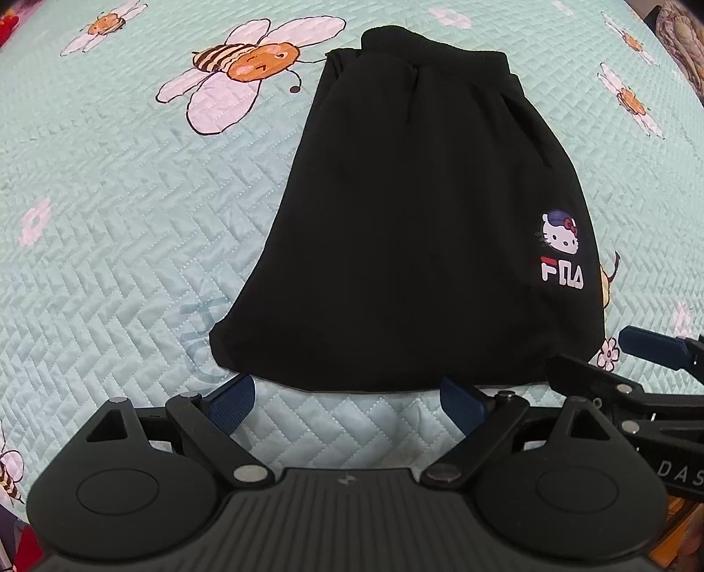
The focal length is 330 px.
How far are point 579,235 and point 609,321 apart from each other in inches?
3.76

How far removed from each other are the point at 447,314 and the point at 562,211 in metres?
0.118

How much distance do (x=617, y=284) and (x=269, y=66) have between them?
1.220 feet

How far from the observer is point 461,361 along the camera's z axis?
0.582ft

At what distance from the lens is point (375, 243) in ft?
0.604

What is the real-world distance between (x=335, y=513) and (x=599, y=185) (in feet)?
1.165

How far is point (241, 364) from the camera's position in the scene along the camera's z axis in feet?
0.618

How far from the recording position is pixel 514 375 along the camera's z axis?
0.183m

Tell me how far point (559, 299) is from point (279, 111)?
24.7 cm

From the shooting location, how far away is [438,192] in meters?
0.185

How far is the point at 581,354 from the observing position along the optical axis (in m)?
0.185

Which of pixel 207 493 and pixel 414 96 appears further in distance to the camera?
pixel 414 96

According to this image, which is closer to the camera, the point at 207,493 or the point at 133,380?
the point at 207,493

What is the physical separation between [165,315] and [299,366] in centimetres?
10.0

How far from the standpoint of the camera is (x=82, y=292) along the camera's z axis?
0.640 ft

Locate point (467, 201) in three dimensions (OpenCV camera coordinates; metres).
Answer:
(0.073, -0.061, 0.184)

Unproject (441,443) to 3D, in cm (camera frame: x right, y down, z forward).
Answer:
(6.2, 9.2, 19.5)

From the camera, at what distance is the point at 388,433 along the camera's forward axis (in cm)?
19.3

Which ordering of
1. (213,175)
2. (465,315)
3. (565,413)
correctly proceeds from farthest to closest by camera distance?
(213,175) > (465,315) > (565,413)

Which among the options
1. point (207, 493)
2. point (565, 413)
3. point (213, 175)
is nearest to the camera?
point (207, 493)

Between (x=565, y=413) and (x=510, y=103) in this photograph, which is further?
(x=510, y=103)

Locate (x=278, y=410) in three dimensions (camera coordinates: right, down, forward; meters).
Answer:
(-0.041, 0.066, 0.192)

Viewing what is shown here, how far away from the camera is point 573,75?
27.2 centimetres
